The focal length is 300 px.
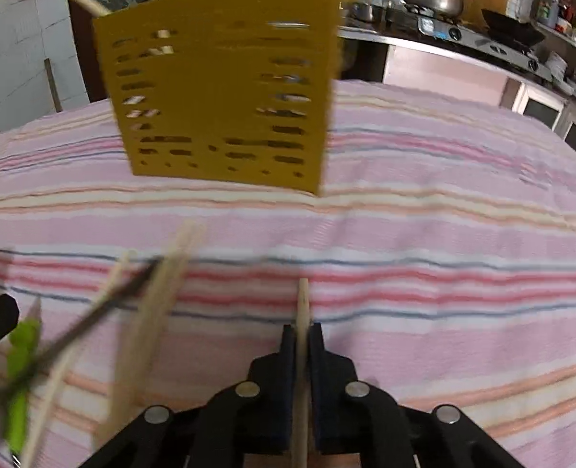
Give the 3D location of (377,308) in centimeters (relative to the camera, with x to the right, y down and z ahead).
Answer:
(4.2, 3.5, 13.2)

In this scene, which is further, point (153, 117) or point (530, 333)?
point (153, 117)

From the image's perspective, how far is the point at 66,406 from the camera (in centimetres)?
9.3

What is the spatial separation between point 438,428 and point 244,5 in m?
0.185

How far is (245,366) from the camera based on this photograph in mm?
115

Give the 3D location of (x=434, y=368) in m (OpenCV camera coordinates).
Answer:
(0.065, 0.059, 0.111)

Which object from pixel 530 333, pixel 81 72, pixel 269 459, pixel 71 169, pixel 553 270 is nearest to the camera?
pixel 269 459

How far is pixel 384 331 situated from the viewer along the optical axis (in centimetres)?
12.4

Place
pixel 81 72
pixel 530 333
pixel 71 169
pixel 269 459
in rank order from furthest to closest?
pixel 81 72
pixel 71 169
pixel 530 333
pixel 269 459

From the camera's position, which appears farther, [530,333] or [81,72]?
[81,72]

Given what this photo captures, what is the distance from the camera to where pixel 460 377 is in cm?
10.6

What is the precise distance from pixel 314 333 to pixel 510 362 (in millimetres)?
105

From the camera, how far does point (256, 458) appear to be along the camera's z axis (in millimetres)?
88

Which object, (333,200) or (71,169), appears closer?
(333,200)

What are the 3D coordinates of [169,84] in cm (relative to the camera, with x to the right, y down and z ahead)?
(-7.3, -9.3, 15.4)

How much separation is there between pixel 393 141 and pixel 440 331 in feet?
0.553

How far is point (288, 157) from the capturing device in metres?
0.180

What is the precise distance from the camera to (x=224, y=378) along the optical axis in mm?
111

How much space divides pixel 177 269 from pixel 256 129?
0.093 metres

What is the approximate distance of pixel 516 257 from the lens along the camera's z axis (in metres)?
0.151

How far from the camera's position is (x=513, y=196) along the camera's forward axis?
0.194 m

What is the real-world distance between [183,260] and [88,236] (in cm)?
8.0

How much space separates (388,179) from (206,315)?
0.493 feet
